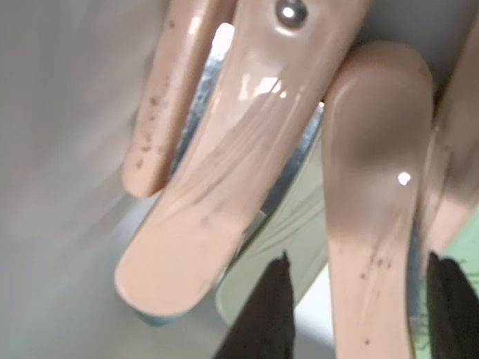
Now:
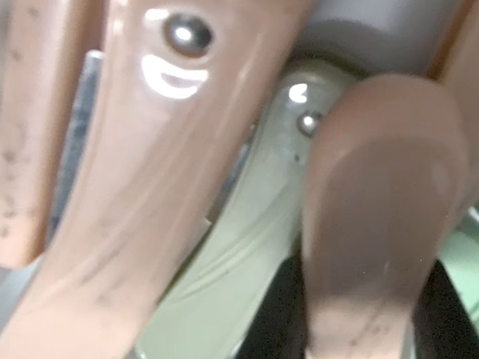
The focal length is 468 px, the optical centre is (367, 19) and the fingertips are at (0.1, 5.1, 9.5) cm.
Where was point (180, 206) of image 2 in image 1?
[272, 144]
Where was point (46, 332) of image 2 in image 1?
[160, 250]
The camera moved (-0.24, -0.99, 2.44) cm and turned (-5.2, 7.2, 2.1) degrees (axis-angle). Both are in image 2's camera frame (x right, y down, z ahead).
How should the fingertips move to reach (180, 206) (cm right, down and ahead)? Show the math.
In image 1: (272, 144)
Lens distortion: small
Corrected for the turn = (272, 144) rotated by (5.2, -7.2, -2.1) degrees = (215, 107)
Shift in y = 107 - 206 = -99 px
Pixels from centre = 107 - 19 = 88 px
Depth = (focal length * move down - pixels from centre * move ahead) / shift = (468 * (-0.99) - 88 * 2.44) / (-99) = (-463.32 - 214.72) / (-99) = -678.04 / (-99) = 6.8 cm
Right of the camera ≈ -2.7 cm
Down from the camera ≈ 2.5 cm
From the fingertips = (right, down, depth) - fingertips = (-2.7, 2.5, 6.8) - (0.1, 5.1, 9.5) = (-2.8, -2.6, -2.7) cm
Between the fingers? no
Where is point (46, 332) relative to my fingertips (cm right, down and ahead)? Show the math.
In image 1: (160, 250)
Lens distortion: small
Corrected for the turn = (160, 250) rotated by (5.2, -7.2, -2.1) degrees = (104, 221)
Shift in y = 221 - 332 = -111 px
Pixels from centre = 221 - 19 = 202 px
Depth = (focal length * move down - pixels from centre * move ahead) / shift = (468 * (-0.99) - 202 * 2.44) / (-111) = (-463.32 - 492.88) / (-111) = -956.2 / (-111) = 8.6 cm
Right of the camera ≈ -5.9 cm
Down from the camera ≈ 5.4 cm
From the fingertips = (right, down, depth) - fingertips = (-5.9, 5.4, 8.6) - (0.1, 5.1, 9.5) = (-6.0, 0.3, -0.9) cm
Between the fingers? no
